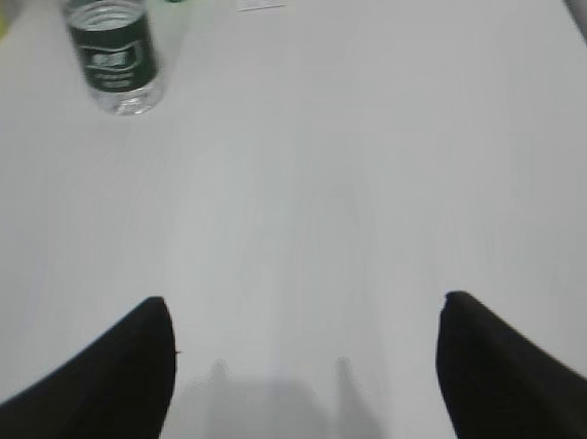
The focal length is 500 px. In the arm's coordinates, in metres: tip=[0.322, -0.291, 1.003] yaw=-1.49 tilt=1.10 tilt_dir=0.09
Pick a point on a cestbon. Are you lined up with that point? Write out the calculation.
Cestbon: pixel (112, 55)
Spot straight below the gripper: below the picture
Gap right in the picture ≈ -0.141 m
Gap up in the picture ≈ 0.281 m
Picture right, in the arm's axes = (cos(yaw), sin(yaw)) = (cos(-1.49), sin(-1.49)) = (0.081, -0.997)
Picture up, in the arm's axes = (-sin(yaw), cos(yaw)) = (0.997, 0.081)
Move = gap right × picture right + gap up × picture up = -0.141 × (0.081, -0.997) + 0.281 × (0.997, 0.081) = (0.269, 0.163) m
Goal = tip + move = (0.322, -0.291) + (0.269, 0.163) = (0.591, -0.128) m
Distance to move = √(0.269² + 0.163²) = 0.315 m
Lined up (within 0.02 m)? 0.315 ≥ 0.02, so no
